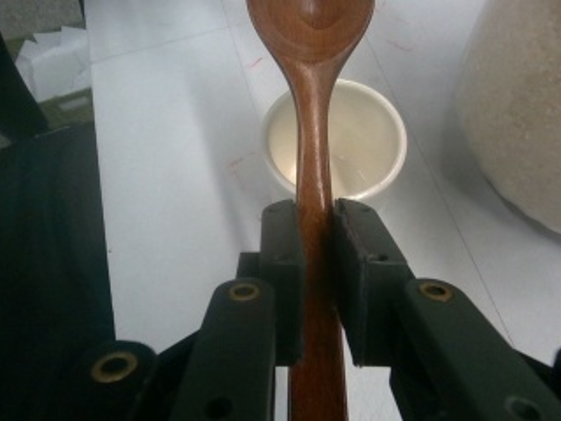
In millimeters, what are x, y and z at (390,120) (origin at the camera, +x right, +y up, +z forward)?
(48, 40, 168)

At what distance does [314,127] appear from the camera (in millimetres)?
110

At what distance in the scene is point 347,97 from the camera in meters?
0.179

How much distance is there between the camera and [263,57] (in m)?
0.273

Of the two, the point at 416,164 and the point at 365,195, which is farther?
the point at 416,164

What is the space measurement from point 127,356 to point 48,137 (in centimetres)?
38.6

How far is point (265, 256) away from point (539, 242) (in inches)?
7.86

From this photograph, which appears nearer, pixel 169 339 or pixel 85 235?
pixel 169 339

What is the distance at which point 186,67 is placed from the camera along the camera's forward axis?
272mm

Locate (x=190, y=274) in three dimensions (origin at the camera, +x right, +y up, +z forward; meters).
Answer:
(-0.051, -0.037, 0.218)

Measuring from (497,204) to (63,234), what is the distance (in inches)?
12.75

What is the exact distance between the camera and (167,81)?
0.269 meters

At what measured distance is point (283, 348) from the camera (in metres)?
0.077

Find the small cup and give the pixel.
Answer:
(335, 139)

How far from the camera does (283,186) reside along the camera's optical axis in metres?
0.160

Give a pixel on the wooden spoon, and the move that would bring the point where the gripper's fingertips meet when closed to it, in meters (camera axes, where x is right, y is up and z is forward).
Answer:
[312, 106], offset (0.000, 0.037, -0.001)

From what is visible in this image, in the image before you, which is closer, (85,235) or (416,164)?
(416,164)

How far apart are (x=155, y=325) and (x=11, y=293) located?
0.167 meters

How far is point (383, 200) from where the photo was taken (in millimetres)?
226
